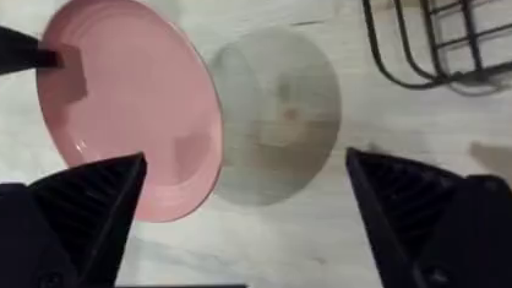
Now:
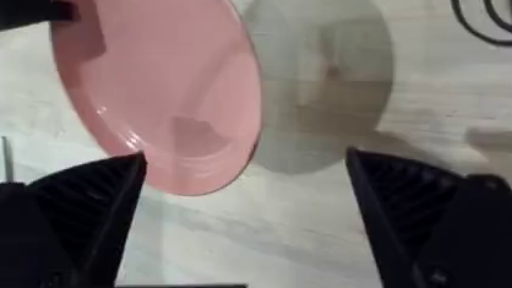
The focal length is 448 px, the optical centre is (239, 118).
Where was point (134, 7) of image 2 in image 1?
[109, 59]
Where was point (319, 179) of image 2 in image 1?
[281, 211]
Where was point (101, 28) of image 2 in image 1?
[79, 77]
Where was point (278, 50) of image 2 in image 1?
[242, 94]
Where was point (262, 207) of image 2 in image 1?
[230, 239]
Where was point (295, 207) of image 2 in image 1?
[260, 238]
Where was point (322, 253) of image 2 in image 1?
[285, 280]
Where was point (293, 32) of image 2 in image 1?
[255, 78]
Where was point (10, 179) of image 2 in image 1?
out of view
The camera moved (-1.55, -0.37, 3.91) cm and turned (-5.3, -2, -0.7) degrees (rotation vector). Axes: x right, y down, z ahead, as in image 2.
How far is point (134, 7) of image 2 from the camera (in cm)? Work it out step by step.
Same point in image 1: (109, 59)
Lens distortion: small
With the camera's turn undone = (109, 59) rotated by (5.3, 2, 0.7) degrees = (125, 15)
Parallax in x = 125 - 134 = -9 px, too small to triangulate
Depth: about 28.2 cm
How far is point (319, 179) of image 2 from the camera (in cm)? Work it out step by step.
Same point in image 1: (281, 211)
Lens distortion: small
With the camera's turn undone = (281, 211) rotated by (5.3, 2, 0.7) degrees = (295, 169)
Parallax in x = 295 - 319 = -24 px
Pixels from centre = 295 - 239 = 56 px
Depth = (focal length * move right - pixels from centre * move ahead) / parallax = (448 * (-1.55) - 56 * 3.91) / (-24) = (-694.4 - 218.96) / (-24) = -913.36 / (-24) = 38.1 cm
